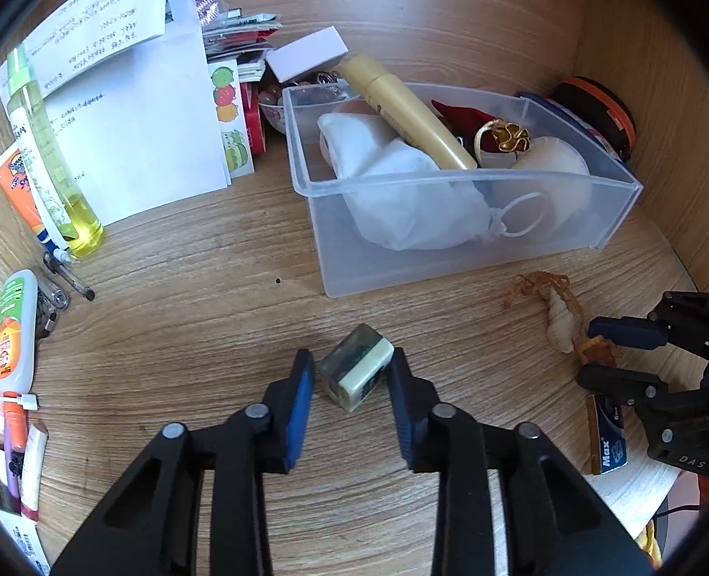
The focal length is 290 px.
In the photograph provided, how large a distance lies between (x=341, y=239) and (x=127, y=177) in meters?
0.213

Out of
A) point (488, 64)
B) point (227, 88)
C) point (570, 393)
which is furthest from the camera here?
point (488, 64)

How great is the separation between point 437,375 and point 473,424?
0.058m

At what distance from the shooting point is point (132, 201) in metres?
0.191

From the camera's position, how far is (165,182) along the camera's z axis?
19.3 centimetres

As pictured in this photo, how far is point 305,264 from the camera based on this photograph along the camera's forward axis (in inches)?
6.51

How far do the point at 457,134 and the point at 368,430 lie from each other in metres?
0.215

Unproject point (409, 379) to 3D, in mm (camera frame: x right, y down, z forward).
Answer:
(19, 32, 95)

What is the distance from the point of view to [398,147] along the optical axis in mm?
138

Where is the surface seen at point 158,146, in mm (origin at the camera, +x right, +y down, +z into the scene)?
(-158, -114, 168)

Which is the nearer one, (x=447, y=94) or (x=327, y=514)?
(x=327, y=514)

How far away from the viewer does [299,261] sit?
0.167 meters

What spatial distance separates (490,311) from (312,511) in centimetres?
13.6

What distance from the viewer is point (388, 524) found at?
0.085 meters

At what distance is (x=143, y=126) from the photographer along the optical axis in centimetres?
14.9

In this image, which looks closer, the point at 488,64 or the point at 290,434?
the point at 290,434

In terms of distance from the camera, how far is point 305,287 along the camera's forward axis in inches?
6.15

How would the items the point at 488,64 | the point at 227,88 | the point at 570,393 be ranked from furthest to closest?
the point at 488,64, the point at 227,88, the point at 570,393

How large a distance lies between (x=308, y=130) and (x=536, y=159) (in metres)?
0.183

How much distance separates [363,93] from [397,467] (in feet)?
0.639

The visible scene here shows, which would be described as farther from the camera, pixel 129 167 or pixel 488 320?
pixel 129 167

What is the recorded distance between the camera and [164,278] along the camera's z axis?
157 mm

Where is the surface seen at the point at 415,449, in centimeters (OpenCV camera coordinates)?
(1.7, 4.4, 6.8)
